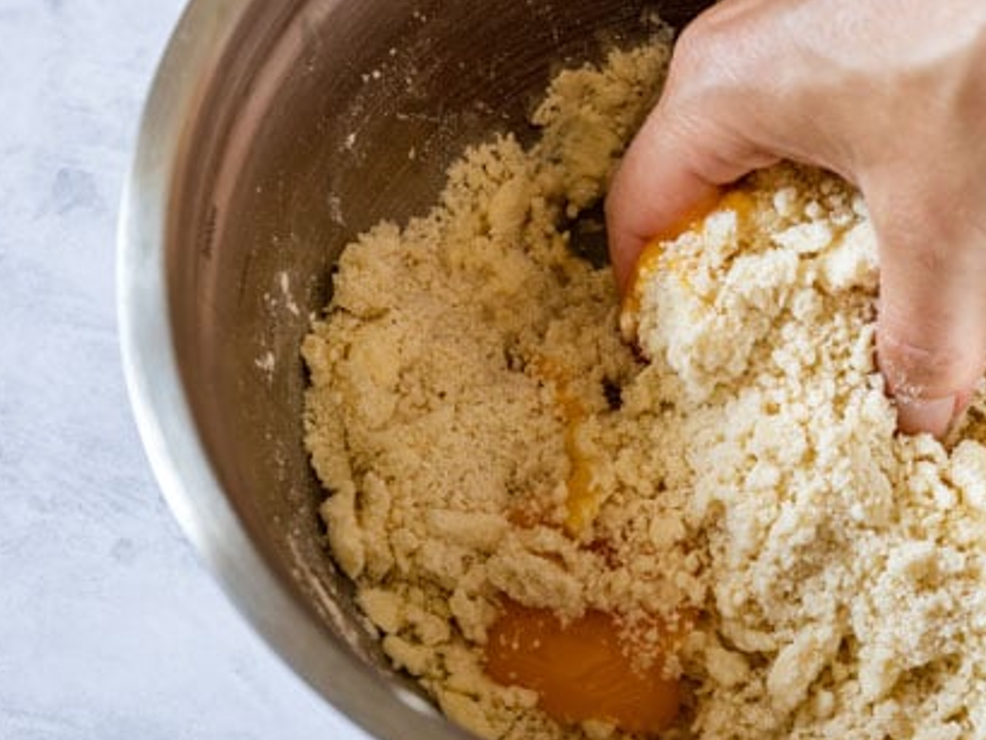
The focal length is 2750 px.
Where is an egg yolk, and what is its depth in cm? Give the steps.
Pixel: (590, 666)
Opposite edges: (486, 637), (684, 693)
Size in pixels = √((684 − 486)² + (693 − 637)²) = 206 px
Actual size ≈ 3.8 cm
Depth = focal length × actual size / size in pixels = 2750 × 3.8 / 206 = 50.7 cm
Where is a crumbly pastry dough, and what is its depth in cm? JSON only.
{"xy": [780, 464], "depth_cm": 50.2}
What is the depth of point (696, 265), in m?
0.52
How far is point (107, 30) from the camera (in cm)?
60.3
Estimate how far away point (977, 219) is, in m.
0.48
